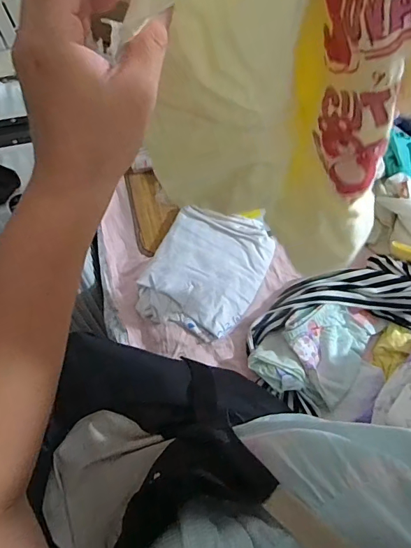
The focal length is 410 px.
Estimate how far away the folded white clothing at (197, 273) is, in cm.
76.3
